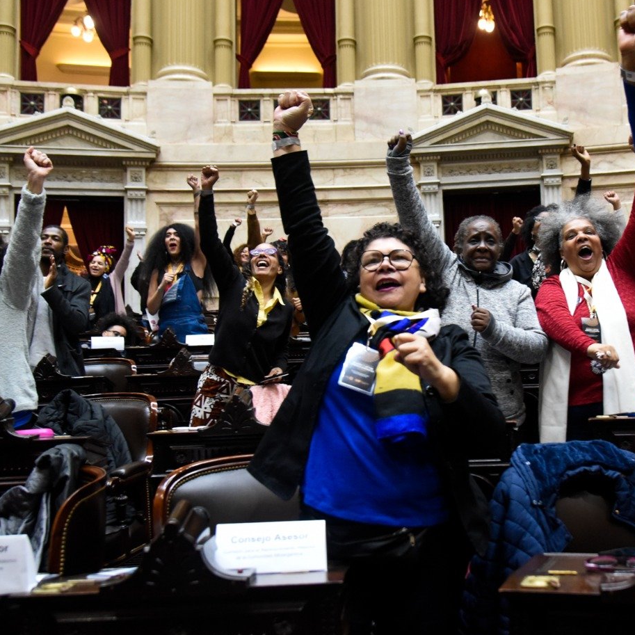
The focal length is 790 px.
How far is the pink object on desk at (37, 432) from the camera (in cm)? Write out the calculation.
Opposite edges: (15, 433), (54, 433)
True size ≈ 14.0 cm
Apparent size = 54 - 15 = 39 px
Depth = focal length × true size / apparent size = 790 × 14.0 / 39 = 283.6 cm
